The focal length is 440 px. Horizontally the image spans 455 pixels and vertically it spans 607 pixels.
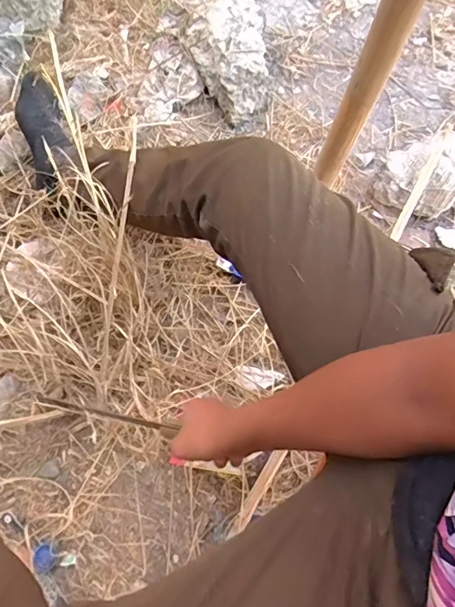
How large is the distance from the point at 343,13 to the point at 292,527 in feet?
3.40

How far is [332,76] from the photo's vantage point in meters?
0.92

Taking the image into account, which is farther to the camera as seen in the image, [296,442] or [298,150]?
[298,150]

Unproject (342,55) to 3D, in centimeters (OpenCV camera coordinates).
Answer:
(25.1, -54.7, 93.9)

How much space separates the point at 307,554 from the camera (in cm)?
38.1

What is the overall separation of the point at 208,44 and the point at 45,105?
35.0 cm

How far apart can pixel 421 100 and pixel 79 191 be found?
0.73 m

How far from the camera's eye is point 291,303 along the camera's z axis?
1.553ft

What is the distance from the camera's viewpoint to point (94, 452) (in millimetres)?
681

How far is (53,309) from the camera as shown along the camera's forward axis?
0.72 meters

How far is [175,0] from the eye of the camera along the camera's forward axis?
0.94m

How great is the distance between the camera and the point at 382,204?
0.82 metres

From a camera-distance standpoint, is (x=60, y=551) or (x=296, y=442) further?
(x=60, y=551)

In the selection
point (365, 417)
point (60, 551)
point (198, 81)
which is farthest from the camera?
point (198, 81)

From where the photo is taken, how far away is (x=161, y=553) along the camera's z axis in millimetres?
654

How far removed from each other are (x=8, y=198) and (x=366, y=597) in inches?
30.88

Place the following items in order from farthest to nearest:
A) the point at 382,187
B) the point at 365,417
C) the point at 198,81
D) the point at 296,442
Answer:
the point at 198,81
the point at 382,187
the point at 296,442
the point at 365,417

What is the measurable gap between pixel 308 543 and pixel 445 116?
870 mm

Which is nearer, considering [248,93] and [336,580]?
[336,580]

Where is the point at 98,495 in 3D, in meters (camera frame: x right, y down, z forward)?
(-0.191, 0.277, 0.665)

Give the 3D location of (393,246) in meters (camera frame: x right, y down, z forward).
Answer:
(0.174, -0.063, 0.472)

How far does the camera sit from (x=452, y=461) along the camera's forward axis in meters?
0.32

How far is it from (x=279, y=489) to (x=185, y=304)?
318 mm
